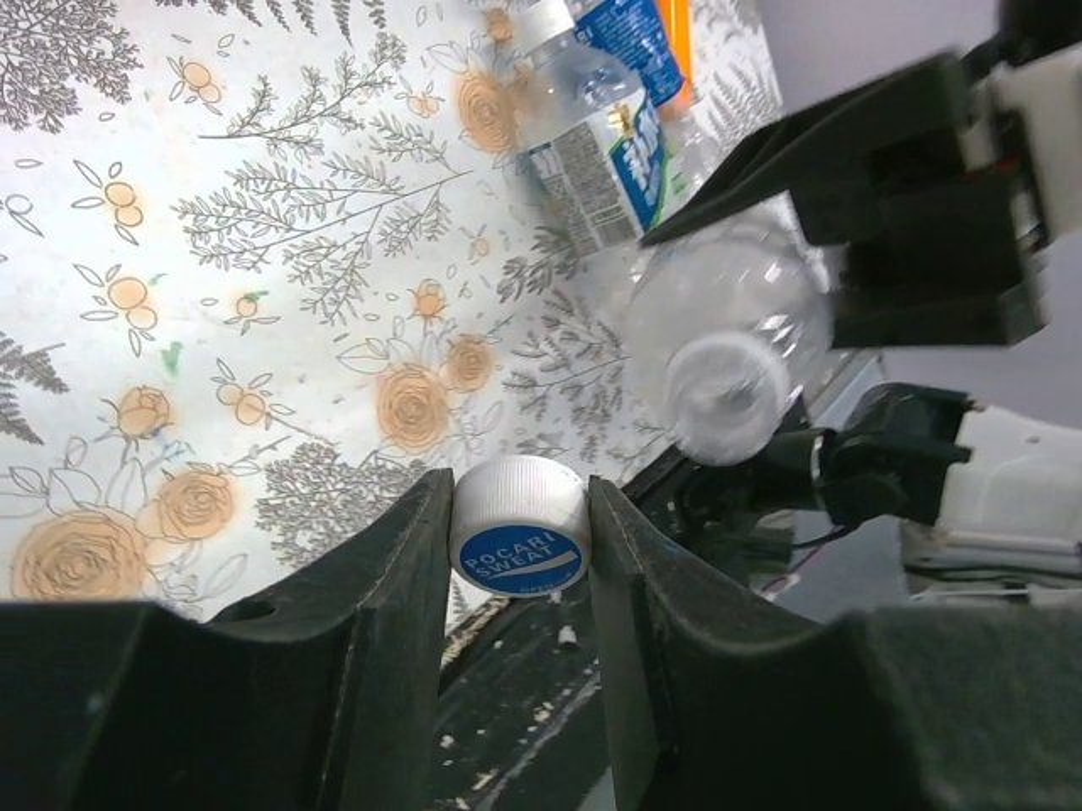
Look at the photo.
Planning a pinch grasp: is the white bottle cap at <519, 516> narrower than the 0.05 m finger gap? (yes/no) Yes.
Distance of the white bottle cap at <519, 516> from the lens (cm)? Close to 12.5 cm.
